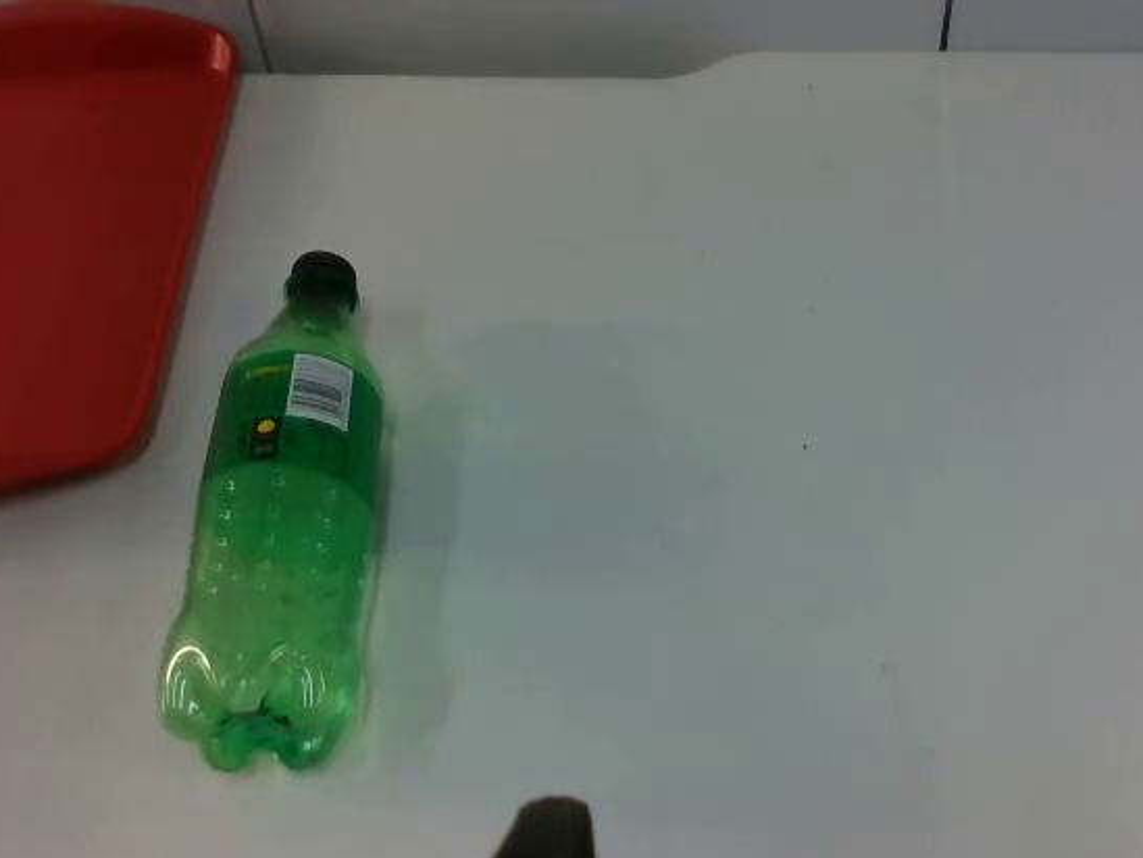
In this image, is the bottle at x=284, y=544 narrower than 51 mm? no
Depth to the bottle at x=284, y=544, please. Depth: 17.4 in.
